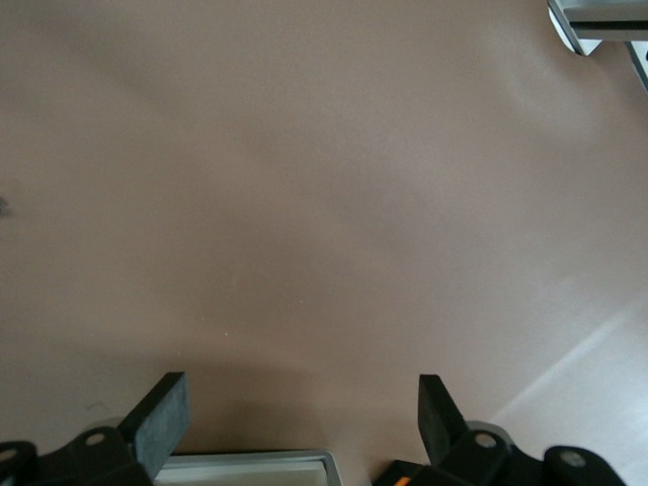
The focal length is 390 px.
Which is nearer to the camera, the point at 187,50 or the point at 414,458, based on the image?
the point at 187,50

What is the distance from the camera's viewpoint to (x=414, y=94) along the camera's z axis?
377mm

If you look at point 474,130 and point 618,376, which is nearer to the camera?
point 474,130

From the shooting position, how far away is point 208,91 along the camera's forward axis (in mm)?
334

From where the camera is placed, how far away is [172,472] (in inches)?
20.47

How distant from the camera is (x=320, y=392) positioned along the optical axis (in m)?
0.55

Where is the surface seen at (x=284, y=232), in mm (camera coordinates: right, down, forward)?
(-46, -16, 415)

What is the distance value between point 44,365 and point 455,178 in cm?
49.5

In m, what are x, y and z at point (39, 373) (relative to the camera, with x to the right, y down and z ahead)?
(-0.316, 0.139, 0.428)

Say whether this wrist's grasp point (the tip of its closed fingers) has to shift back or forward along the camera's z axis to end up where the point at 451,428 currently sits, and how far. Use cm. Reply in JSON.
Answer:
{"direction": "back", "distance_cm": 4.7}

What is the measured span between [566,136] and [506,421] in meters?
0.52

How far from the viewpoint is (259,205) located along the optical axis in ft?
1.29

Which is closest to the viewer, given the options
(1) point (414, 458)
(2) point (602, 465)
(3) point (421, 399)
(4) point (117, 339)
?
(2) point (602, 465)

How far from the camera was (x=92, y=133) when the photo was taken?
32.8 cm

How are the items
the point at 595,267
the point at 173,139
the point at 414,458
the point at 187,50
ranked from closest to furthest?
the point at 187,50, the point at 173,139, the point at 595,267, the point at 414,458

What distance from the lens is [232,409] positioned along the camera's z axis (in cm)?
52.6

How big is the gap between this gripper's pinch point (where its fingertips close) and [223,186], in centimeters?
26.0

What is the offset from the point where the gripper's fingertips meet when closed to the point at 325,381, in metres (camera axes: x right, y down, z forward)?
(0.008, 0.122, 0.376)

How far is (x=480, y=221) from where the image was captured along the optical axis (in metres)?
0.47

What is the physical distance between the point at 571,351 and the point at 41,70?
78.1 centimetres

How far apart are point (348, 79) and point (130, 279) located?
293 mm

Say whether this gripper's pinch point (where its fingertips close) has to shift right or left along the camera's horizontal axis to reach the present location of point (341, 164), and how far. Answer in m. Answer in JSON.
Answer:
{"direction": "right", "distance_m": 0.025}

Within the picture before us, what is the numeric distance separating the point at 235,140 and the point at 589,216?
18.03 inches

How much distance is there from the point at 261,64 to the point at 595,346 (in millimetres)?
687

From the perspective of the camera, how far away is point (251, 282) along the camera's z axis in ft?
1.43

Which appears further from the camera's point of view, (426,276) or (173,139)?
(426,276)

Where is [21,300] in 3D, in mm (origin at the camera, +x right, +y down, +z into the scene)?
(-301, 52, 384)
